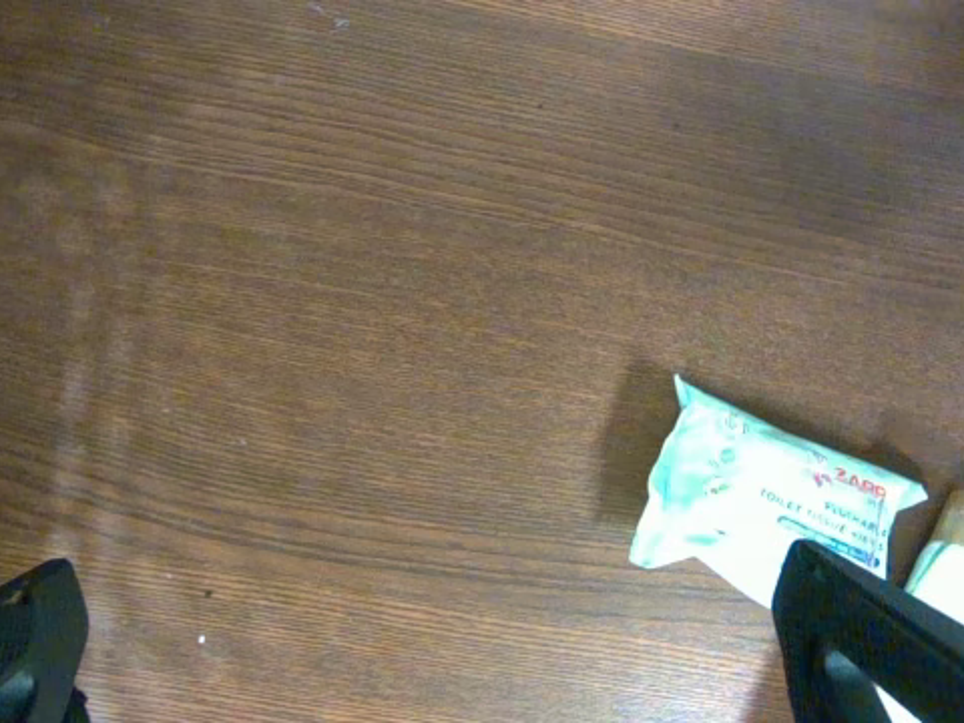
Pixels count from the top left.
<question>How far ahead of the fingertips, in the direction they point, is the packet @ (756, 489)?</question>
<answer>14.4 cm.</answer>
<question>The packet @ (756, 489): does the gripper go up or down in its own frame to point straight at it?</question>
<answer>Down.</answer>
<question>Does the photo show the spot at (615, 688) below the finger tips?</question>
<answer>Yes.</answer>
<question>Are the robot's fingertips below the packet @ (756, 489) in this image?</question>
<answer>Yes.</answer>
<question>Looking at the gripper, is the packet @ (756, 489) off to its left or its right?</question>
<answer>Right.</answer>
